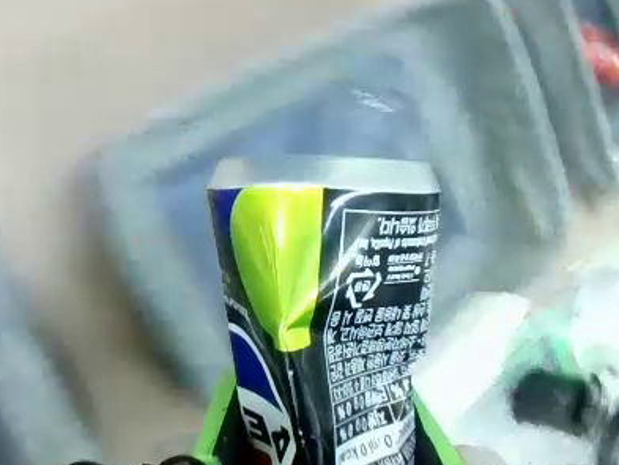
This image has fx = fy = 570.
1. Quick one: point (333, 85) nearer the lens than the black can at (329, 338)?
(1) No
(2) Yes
1
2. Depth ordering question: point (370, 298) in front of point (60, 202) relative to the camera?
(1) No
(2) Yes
2
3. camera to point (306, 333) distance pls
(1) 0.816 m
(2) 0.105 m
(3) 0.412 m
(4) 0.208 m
2
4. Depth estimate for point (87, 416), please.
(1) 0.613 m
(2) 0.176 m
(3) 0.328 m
3
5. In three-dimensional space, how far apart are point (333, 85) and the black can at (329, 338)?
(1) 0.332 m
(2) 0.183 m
1
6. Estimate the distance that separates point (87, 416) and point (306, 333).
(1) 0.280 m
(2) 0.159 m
1
